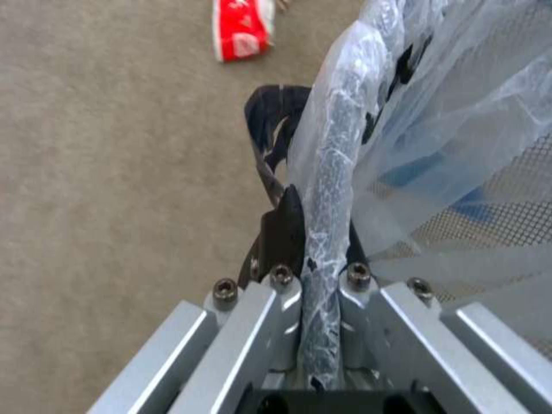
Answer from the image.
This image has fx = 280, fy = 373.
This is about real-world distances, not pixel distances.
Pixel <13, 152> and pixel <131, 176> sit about 152 millimetres from each other.
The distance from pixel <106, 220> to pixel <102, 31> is 244 millimetres.
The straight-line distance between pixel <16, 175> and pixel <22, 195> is 25 millimetres.
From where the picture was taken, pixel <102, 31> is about 445 millimetres away.
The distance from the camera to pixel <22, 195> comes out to 357 millimetres.
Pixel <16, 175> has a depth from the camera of 362 millimetres.
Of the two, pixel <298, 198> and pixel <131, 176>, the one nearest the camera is pixel <298, 198>.
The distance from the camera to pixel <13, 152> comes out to 369 millimetres.
